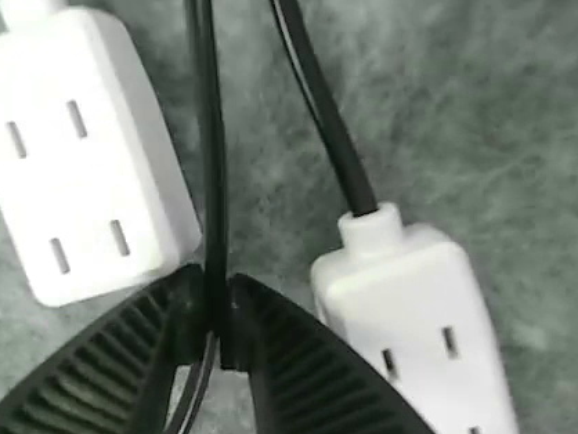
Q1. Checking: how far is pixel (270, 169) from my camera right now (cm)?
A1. About 14.0 centimetres.

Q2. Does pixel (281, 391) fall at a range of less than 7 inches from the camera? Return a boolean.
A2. True

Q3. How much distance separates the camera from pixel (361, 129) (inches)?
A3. About 5.4 inches.

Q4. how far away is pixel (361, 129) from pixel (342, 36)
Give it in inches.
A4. About 0.8 inches.

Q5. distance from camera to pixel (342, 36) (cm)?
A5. About 13.0 centimetres.

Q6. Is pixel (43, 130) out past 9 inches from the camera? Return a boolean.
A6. False

